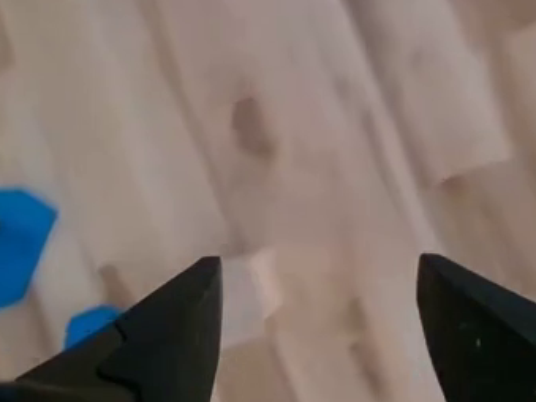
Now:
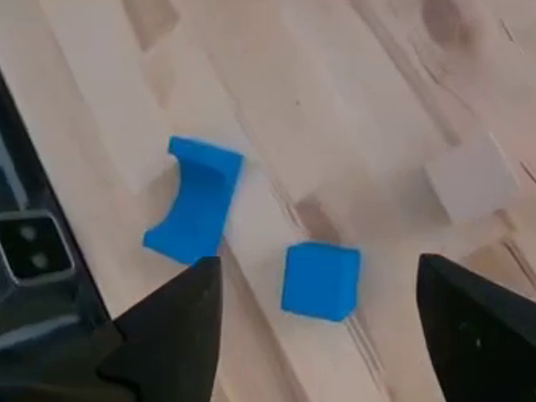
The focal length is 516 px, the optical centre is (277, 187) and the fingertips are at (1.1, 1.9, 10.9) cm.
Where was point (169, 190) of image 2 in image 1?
out of view
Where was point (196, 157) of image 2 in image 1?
[14, 205]
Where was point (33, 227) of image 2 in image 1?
out of view
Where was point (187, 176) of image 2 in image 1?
[3, 222]
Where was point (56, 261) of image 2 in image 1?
out of view
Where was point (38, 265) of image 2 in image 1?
out of view
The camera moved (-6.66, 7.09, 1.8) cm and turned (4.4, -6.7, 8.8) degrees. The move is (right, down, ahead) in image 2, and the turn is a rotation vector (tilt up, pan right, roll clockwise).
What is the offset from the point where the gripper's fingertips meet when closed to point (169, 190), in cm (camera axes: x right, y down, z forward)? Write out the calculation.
In image 1: out of view, so can't triangulate
Depth ≈ 30.2 cm
Right of the camera = (x - centre x) · depth / focal length = (169 - 277) · 30.2 / 516 = -6.3 cm
Down from the camera = (y - centre y) · depth / focal length = (190 - 187) · 30.2 / 516 = 0.2 cm
Offset = (right, down, depth) - fingertips = (-6.3, 0.2, 30.2) - (1.1, 1.9, 10.9) = (-7.4, -1.7, 19.3) cm
If I closed now, would that point be between the fingertips? no
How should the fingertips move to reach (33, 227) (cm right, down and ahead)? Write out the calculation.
In image 1: out of view, so can't triangulate
Depth ≈ 30.4 cm
Right of the camera = (x - centre x) · depth / focal length = (33 - 277) · 30.4 / 516 = -14.4 cm
Down from the camera = (y - centre y) · depth / focal length = (227 - 187) · 30.4 / 516 = 2.4 cm
Offset = (right, down, depth) - fingertips = (-14.4, 2.4, 30.4) - (1.1, 1.9, 10.9) = (-15.5, 0.5, 19.5) cm
If I closed now, would that point be between the fingertips? no
